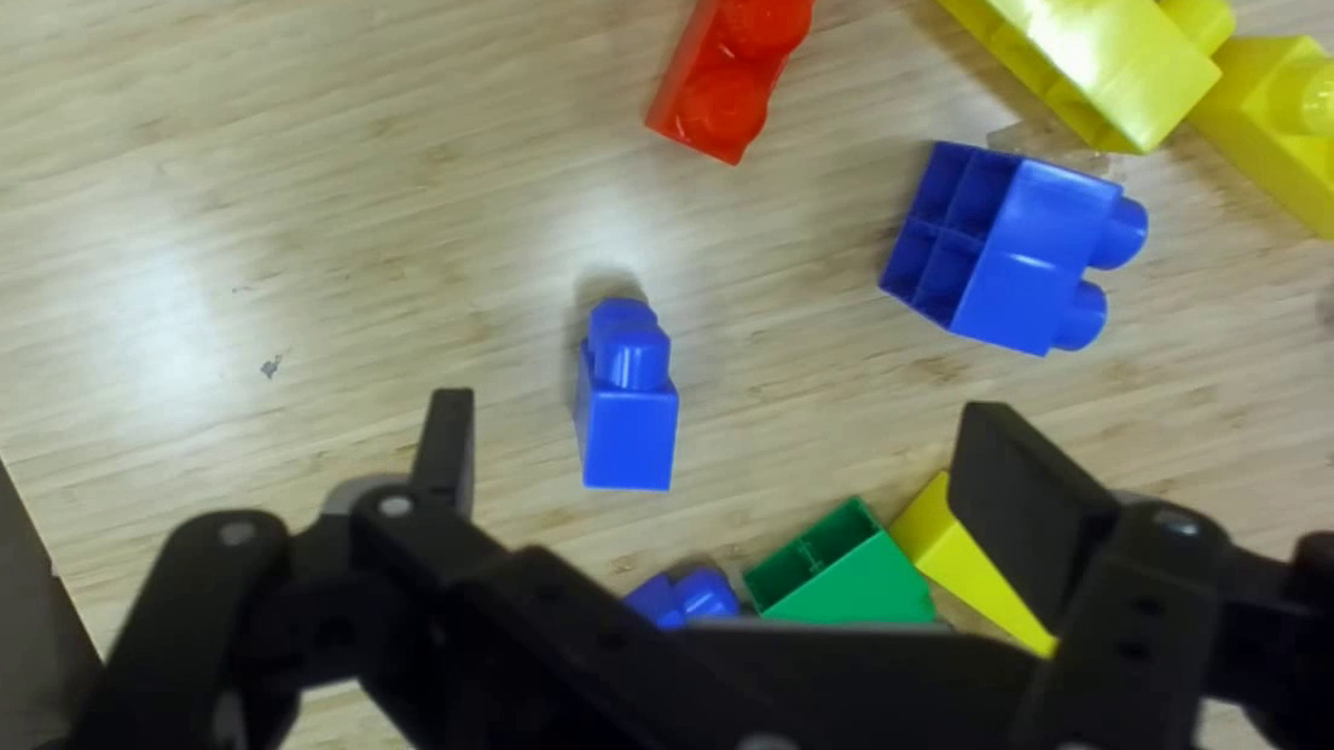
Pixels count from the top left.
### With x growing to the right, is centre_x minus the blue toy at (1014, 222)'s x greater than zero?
no

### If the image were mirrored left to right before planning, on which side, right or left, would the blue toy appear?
left

